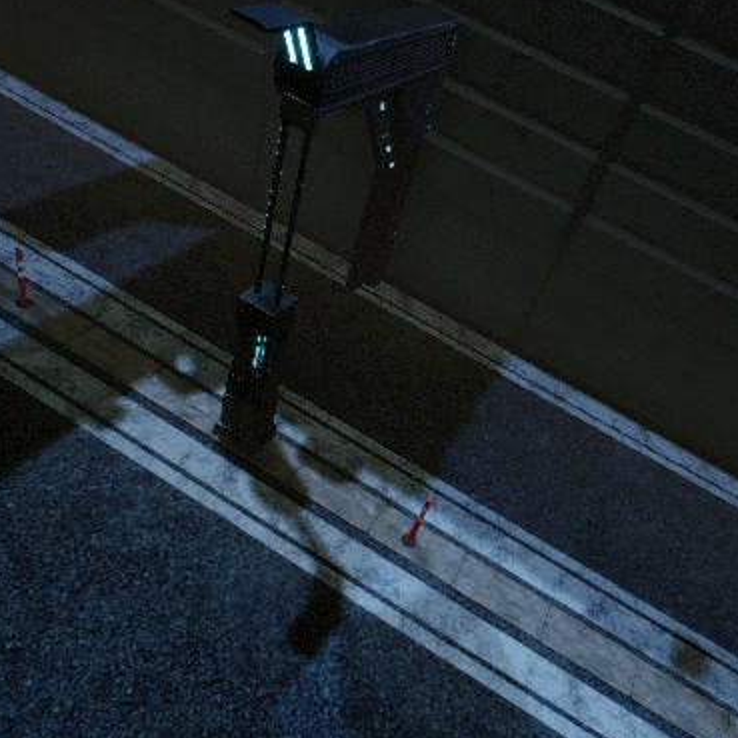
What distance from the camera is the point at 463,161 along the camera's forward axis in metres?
10.2

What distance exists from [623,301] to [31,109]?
1232cm

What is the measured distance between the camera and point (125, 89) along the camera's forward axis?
13.4 m

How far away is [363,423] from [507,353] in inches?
137

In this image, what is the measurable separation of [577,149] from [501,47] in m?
1.86

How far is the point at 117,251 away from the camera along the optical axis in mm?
11271

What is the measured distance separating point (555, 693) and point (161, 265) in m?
8.75

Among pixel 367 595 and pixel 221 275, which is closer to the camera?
pixel 367 595

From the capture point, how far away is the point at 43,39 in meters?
13.7

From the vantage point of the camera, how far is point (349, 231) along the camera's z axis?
1239cm

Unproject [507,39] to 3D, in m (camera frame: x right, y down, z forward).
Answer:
(2.04, -4.83, 8.87)

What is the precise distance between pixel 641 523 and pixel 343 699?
520 centimetres

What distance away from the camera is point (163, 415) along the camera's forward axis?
30.0 feet

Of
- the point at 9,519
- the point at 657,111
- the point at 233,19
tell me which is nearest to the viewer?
the point at 9,519

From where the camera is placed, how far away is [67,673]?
267 inches

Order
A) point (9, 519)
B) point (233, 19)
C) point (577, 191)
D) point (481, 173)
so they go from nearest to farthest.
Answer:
point (9, 519)
point (577, 191)
point (481, 173)
point (233, 19)

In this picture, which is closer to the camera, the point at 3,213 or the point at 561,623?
the point at 561,623

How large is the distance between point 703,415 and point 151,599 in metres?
8.89

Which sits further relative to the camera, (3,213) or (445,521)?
(3,213)

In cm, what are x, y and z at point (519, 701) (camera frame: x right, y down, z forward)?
(175, 375, 735)

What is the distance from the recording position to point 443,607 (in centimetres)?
798

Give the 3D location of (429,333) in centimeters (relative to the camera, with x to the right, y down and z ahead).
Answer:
(116, -68, 1163)

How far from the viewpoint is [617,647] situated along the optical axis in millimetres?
8005
